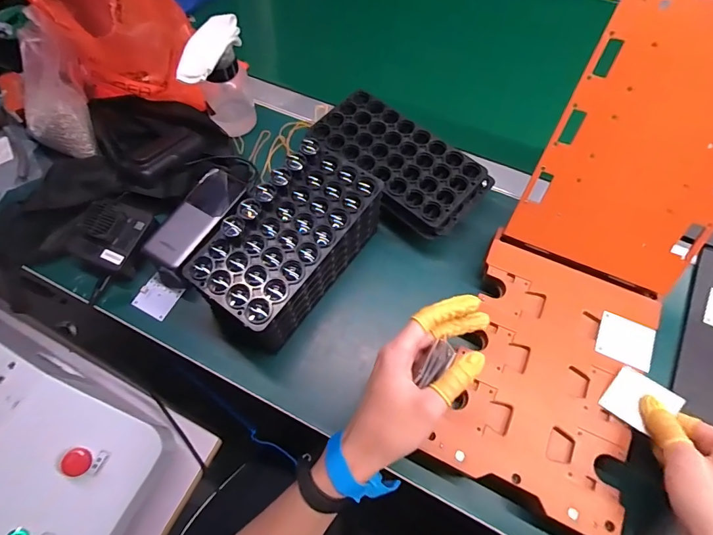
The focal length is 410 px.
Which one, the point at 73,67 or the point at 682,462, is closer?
the point at 682,462

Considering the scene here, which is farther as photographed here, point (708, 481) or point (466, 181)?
point (466, 181)

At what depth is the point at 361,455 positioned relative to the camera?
0.325 metres

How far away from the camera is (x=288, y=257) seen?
15.11 inches

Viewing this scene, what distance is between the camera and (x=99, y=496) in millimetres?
452

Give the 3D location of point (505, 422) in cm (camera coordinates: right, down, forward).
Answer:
(13.2, 13.9, 38.2)

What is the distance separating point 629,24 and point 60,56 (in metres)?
0.576

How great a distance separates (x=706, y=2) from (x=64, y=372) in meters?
0.765

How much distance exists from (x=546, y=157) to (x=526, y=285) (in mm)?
128

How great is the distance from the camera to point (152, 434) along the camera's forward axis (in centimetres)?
49.4

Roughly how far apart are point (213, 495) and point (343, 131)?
536mm

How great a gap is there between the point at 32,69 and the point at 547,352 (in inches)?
25.36

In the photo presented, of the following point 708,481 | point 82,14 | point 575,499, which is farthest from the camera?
point 82,14

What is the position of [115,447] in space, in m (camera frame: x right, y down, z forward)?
(-0.282, 0.211, 0.463)

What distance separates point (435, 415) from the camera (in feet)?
1.039

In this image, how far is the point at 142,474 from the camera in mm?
486

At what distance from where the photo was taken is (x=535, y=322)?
0.423 m

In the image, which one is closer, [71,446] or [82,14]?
[71,446]

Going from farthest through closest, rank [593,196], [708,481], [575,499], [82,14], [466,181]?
[82,14], [466,181], [593,196], [575,499], [708,481]

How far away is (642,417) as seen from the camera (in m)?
0.375

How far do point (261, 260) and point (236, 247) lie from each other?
0.027 meters

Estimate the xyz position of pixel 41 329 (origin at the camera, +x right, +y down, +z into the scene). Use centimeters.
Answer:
(-47.0, 9.2, 58.1)

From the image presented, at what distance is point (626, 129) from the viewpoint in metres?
0.388
